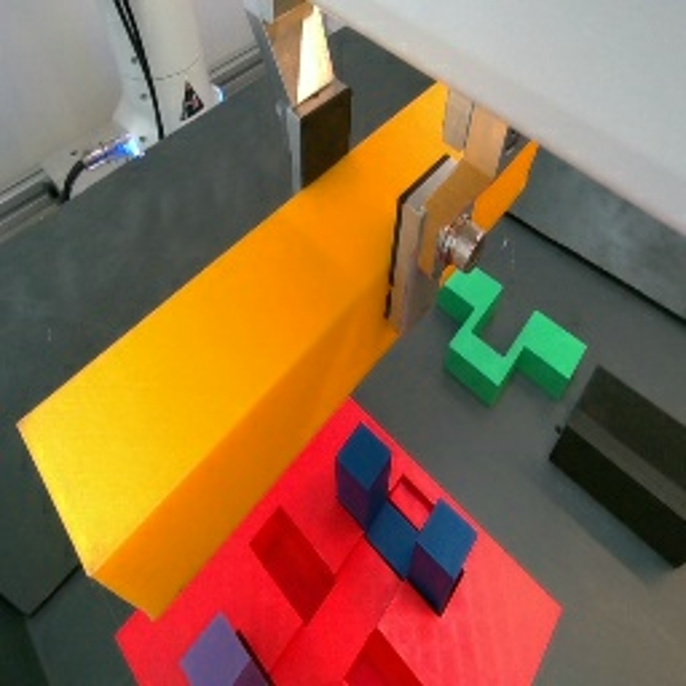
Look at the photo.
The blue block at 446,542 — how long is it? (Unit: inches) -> 2.3 inches.
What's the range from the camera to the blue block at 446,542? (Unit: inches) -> 10.7 inches.
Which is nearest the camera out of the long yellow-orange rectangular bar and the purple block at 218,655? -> The long yellow-orange rectangular bar.
